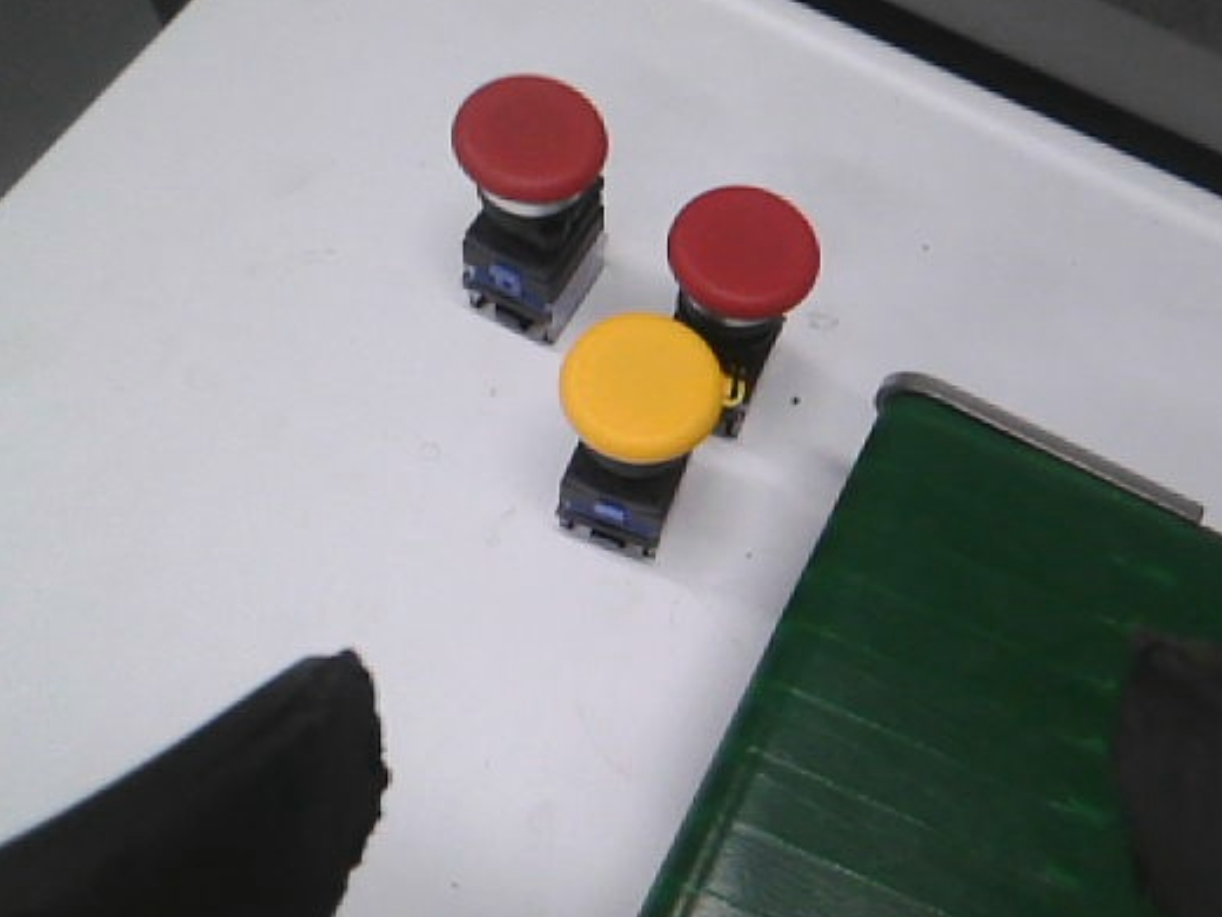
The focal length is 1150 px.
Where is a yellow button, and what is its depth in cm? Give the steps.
Location: (642, 382)
Edges: (574, 422), (712, 353)
Apparent span = sqrt((712 - 574)^2 + (422 - 353)^2) = 154 px
Physical span ≈ 3.7 cm
Depth = focal length * physical span / apparent span = 1150 * 3.7 / 154 = 27.6 cm
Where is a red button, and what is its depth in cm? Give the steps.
Location: (527, 135)
Edges: (452, 139), (607, 139)
Apparent span = 607 - 452 = 155 px
Physical span ≈ 3.8 cm
Depth = focal length * physical span / apparent span = 1150 * 3.8 / 155 = 28.2 cm
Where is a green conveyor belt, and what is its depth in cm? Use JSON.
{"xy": [894, 887], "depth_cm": 23.7}
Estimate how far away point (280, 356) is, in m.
0.34
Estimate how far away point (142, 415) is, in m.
0.32
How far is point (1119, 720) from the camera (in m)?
0.11
